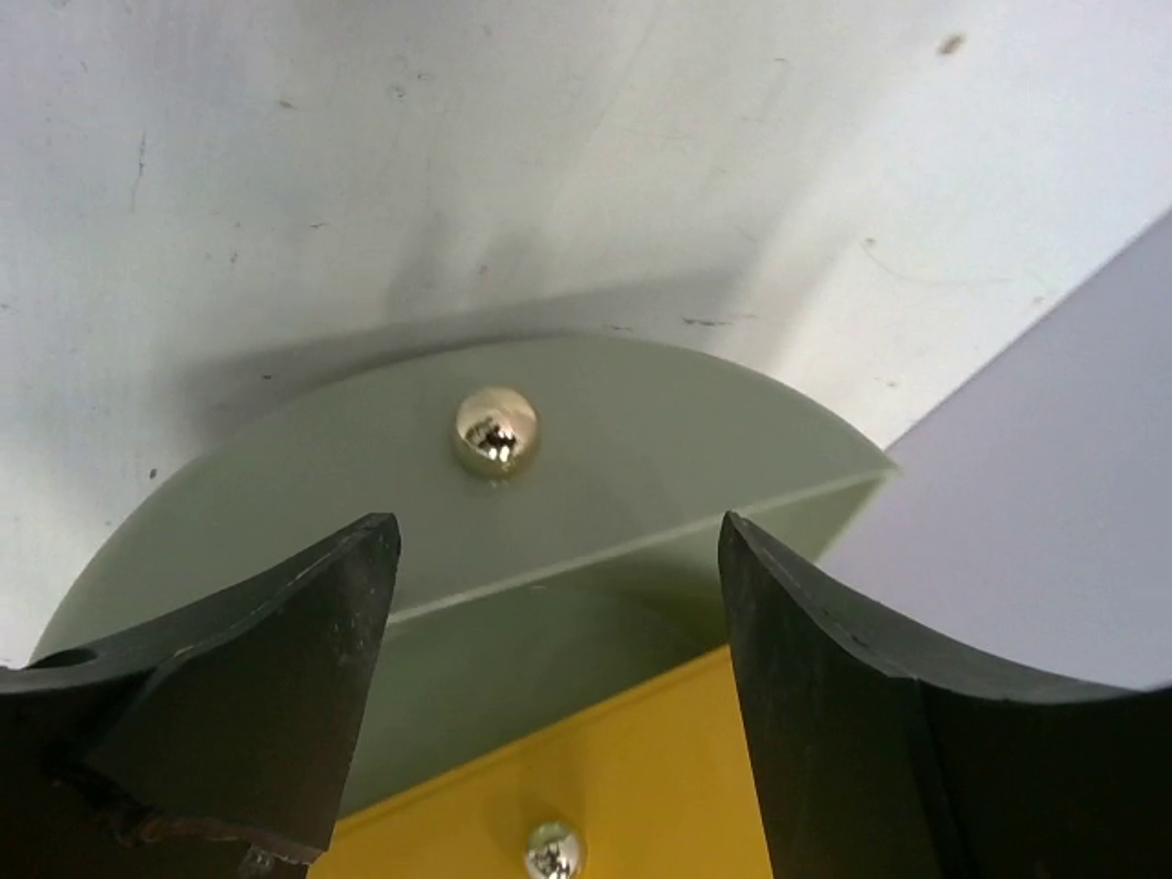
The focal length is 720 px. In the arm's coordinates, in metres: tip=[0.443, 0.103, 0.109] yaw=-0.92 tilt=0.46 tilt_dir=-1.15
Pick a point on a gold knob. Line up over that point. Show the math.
Gold knob: at (499, 431)
Where the gripper would land: (423, 263)
Error right in the picture ≈ 0.000 m
Error up in the picture ≈ -0.009 m
Picture right, in the arm's axes = (cos(yaw), sin(yaw)) = (cos(-0.92), sin(-0.92)) = (0.606, -0.796)
Picture up, in the arm's axes = (-sin(yaw), cos(yaw)) = (0.796, 0.606)
Move = error right × picture right + error up × picture up = 0.000 × (0.606, -0.796) + (-0.009) × (0.796, 0.606) = (-0.007, -0.005) m
New position = tip + move = (0.443, 0.103) + (-0.007, -0.005) = (0.436, 0.098) m
Length of the move = √((-0.007)² + (-0.005)²) = 0.009 m
Lined up already (within 0.02 m)? 0.009 < 0.02, so yes
